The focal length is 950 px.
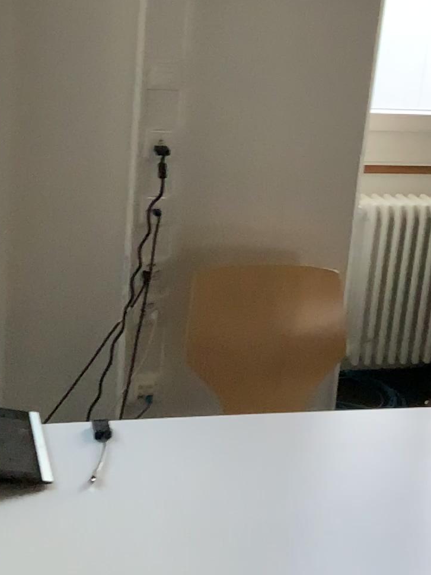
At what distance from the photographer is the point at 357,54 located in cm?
249

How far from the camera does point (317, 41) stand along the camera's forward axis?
2469 millimetres

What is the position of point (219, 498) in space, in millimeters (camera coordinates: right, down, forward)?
(7, 340, 1580)

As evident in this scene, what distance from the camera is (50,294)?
2.55m

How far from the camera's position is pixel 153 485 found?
5.24ft

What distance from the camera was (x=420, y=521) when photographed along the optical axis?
157cm

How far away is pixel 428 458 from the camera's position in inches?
69.3

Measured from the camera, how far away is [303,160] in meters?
2.58

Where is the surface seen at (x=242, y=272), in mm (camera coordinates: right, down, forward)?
(69, -41, 2496)

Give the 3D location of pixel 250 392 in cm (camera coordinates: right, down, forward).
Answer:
(9, 26, 242)

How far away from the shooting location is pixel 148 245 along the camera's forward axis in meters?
2.50

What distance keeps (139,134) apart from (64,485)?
3.59ft

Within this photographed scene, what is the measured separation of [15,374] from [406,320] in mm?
1427

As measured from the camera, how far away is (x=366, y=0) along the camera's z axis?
245 cm
